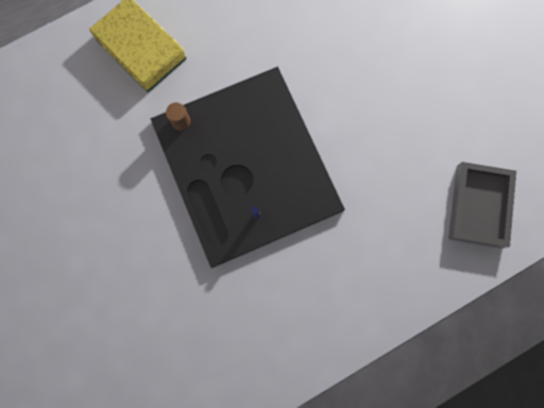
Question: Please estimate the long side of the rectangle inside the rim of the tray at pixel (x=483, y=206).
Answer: 7 cm.

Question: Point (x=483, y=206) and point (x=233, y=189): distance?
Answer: 27 cm.

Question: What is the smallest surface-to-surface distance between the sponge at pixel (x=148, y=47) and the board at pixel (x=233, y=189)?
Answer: 3 cm.

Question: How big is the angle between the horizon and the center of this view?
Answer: 79°.

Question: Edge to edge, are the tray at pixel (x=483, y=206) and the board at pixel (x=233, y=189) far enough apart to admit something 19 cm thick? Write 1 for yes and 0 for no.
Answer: 0

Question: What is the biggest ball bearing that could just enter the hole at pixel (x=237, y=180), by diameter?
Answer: 3 cm.

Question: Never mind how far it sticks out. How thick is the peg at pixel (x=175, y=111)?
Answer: 2 cm.

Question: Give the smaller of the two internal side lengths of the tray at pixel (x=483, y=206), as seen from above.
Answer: 4 cm.

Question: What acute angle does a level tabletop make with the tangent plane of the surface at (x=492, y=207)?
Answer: 0°.

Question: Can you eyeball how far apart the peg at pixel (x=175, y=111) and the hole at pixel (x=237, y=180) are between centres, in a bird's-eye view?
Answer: 9 cm.

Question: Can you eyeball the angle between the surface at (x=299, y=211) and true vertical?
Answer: 90°.

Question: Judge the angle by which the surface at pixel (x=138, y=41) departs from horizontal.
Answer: 0°.

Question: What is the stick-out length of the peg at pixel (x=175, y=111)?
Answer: 3 cm.

